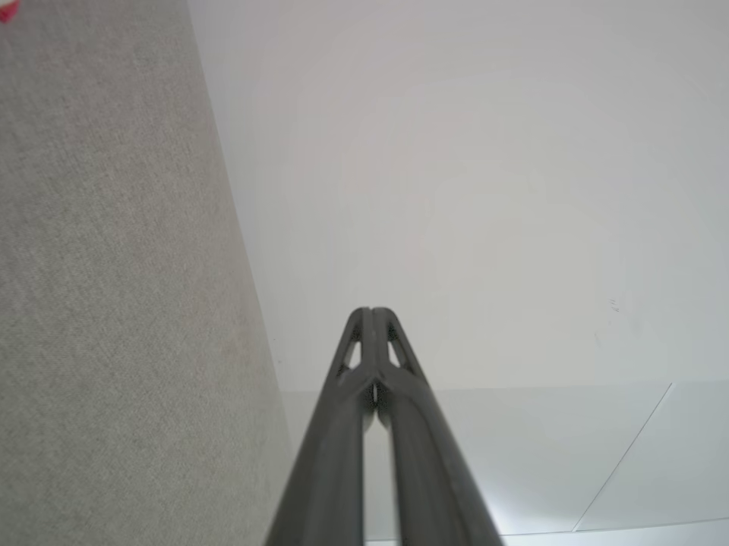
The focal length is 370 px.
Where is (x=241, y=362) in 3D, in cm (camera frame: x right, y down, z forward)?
(-12.2, 8.9, 37.8)

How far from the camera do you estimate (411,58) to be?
0.46 meters

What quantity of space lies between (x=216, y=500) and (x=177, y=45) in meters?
0.36

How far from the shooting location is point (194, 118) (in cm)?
29.3

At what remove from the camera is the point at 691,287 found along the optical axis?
0.65 metres

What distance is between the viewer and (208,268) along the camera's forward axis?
309 mm

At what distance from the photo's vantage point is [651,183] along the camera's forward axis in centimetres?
54.1

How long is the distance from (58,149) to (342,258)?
49.3 centimetres

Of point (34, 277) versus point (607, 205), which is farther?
point (607, 205)

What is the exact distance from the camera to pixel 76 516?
0.18 metres

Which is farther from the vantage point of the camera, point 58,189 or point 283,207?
point 283,207

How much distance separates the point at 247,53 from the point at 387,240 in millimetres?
332

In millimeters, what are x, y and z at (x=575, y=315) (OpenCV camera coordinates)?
(401, 81, 695)

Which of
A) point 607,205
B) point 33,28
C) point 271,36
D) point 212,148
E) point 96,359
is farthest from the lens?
point 607,205

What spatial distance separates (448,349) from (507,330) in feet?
0.41

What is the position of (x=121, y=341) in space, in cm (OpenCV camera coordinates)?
(-13.2, 3.8, 20.6)

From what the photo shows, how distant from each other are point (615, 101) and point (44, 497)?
66.3 cm

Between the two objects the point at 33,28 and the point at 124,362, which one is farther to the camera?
the point at 124,362

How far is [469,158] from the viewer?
1.756 feet

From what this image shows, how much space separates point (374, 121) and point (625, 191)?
397 mm

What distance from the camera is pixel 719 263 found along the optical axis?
61.5 cm

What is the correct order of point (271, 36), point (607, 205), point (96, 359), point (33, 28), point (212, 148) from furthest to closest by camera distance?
point (607, 205), point (271, 36), point (212, 148), point (96, 359), point (33, 28)

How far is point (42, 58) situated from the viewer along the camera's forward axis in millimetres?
155
